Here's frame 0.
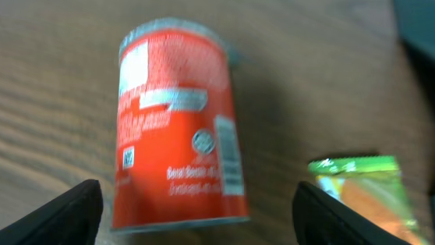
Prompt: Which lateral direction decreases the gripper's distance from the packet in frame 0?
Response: right

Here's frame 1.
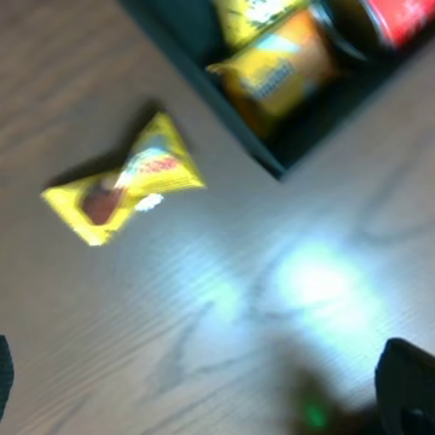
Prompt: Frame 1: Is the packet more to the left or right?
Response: left

